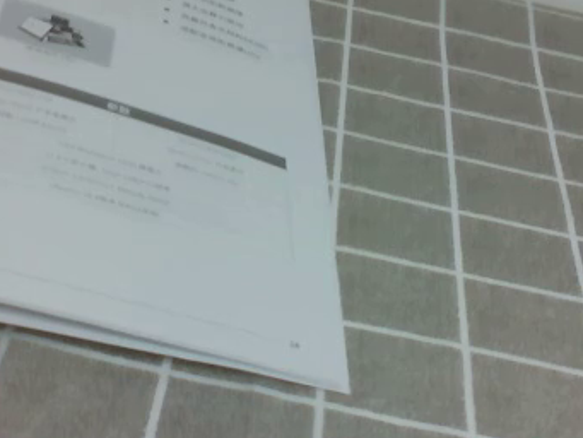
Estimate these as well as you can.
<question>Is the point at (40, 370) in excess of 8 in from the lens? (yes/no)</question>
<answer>yes</answer>
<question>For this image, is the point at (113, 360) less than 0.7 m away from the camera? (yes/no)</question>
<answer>yes</answer>
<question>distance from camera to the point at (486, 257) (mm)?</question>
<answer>The point at (486, 257) sits about 392 mm away.</answer>
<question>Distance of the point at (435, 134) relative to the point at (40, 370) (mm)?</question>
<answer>I'd say 219 mm.</answer>
